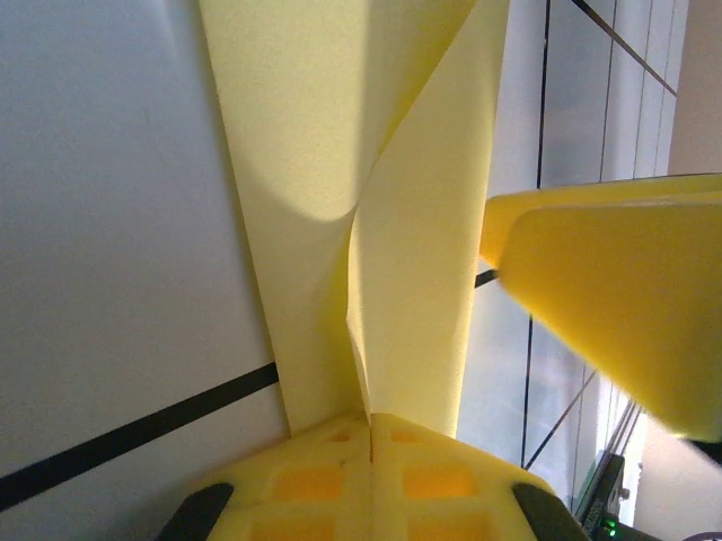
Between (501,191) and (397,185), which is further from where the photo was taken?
(501,191)

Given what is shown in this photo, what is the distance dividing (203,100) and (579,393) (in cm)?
27.5

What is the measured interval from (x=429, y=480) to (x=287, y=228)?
4.8 centimetres

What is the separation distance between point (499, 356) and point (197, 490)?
0.119 metres

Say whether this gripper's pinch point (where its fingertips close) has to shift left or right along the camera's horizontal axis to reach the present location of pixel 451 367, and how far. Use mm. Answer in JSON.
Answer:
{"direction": "right", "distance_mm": 21}

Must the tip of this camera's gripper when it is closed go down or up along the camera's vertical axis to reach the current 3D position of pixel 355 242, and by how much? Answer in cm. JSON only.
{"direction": "up", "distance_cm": 4.0}

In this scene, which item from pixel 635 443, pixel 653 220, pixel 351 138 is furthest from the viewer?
pixel 635 443

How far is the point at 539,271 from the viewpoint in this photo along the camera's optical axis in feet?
0.240

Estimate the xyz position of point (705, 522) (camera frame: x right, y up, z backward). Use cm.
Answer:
(43.7, -31.5, -55.9)

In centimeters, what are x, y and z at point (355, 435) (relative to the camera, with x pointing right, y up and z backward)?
(-0.1, -2.9, -8.0)

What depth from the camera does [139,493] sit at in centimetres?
6.2

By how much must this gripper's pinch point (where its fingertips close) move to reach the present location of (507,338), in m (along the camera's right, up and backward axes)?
(0.053, 0.010, -0.070)

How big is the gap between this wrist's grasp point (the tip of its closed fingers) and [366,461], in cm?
2.4

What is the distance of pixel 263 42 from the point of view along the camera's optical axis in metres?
0.068

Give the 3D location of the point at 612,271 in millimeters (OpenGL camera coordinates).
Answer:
(37, 0, -65)

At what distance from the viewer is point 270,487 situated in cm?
6.6

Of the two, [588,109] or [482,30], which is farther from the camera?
[588,109]

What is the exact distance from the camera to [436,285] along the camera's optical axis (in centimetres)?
9.8

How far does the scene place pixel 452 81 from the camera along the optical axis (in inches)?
3.66

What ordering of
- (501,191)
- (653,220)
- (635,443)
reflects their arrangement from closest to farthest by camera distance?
(653,220) < (501,191) < (635,443)

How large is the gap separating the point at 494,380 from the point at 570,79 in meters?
0.128

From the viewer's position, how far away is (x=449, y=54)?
0.304 ft

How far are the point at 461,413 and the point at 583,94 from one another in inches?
6.15

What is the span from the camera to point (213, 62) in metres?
0.063

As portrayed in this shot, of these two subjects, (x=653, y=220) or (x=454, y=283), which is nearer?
(x=653, y=220)

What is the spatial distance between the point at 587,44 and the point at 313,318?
19.3 centimetres

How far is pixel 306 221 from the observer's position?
79 millimetres
